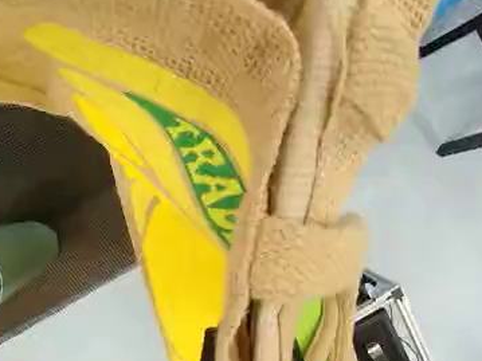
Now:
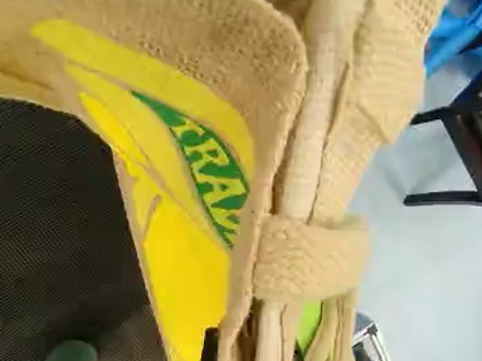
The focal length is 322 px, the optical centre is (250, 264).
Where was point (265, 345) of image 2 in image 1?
moved
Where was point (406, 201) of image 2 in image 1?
[439, 151]
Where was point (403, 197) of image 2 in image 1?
[436, 146]
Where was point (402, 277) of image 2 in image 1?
[434, 238]
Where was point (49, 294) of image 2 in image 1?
[6, 167]
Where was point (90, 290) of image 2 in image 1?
[49, 165]
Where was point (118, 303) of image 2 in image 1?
[80, 184]
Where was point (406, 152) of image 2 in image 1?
[441, 94]
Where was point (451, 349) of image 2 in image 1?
out of view
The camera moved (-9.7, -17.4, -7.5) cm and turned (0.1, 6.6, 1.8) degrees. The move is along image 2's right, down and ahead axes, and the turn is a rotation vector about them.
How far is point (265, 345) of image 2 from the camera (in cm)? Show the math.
Match in image 1: it moved, so can't triangulate
Depth by eye ≈ 12.1 cm
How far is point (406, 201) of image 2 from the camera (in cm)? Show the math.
Match in image 1: (439, 151)
Lens distortion: small
Without the rotation = (439, 151) rotated by (-0.1, -6.6, -1.8) degrees = (389, 153)
Disparity in y = 153 - 201 = -48 px
Pixels from centre = 153 - 264 = -111 px
Depth = (focal length · move down - pixels from centre · move ahead) / disparity = (322 · (-17.4) - (-111) · (-7.5)) / (-48) = (-5602.8 - 832.5) / (-48) = -6435.3 / (-48) = 134.1 cm
